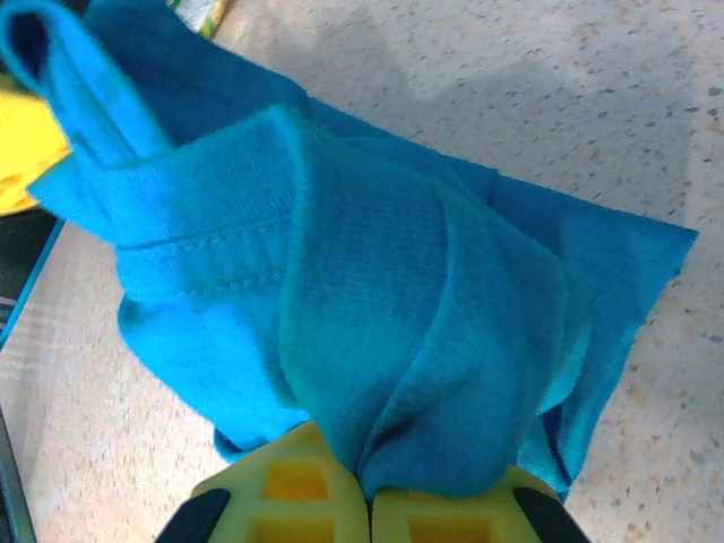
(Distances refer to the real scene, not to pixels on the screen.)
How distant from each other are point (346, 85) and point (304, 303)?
0.265m

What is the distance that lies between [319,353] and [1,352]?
0.676 m

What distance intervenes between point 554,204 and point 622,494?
0.358 feet

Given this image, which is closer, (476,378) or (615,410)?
(476,378)

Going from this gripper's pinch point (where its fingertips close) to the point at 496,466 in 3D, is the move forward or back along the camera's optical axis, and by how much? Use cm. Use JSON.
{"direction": "back", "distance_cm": 2.4}

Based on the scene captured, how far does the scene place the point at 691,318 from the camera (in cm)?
15.2

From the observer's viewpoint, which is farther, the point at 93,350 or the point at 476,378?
the point at 93,350

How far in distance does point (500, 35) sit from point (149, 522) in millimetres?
367

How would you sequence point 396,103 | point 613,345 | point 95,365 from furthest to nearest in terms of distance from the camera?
point 95,365 → point 396,103 → point 613,345

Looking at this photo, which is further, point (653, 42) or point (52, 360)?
point (52, 360)

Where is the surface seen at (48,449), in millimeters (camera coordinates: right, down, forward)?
(-293, 161, 407)

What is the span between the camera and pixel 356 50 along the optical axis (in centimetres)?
30.7

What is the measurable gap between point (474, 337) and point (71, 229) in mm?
604

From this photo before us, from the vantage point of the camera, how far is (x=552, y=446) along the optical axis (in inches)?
6.01

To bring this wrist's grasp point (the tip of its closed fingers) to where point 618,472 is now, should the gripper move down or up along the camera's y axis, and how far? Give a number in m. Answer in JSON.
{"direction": "down", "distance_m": 0.033}

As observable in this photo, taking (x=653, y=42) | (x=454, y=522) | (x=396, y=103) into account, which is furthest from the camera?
(x=396, y=103)

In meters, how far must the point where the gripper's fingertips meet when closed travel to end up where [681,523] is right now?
0.118

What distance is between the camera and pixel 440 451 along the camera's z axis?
0.228 ft

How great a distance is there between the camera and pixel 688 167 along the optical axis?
166 millimetres

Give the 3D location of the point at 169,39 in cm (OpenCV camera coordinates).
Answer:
(-6.8, -8.3, 15.4)

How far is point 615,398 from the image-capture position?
0.159 metres

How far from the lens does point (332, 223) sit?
0.074 metres

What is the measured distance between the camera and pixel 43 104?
14.8 cm

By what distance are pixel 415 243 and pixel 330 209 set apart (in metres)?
0.015

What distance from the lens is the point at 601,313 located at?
0.156 meters

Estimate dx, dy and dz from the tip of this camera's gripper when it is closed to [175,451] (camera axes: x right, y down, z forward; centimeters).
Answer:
(-12.8, 8.4, 20.3)

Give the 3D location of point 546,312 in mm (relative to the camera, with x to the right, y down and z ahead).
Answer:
(32, 6, 77)
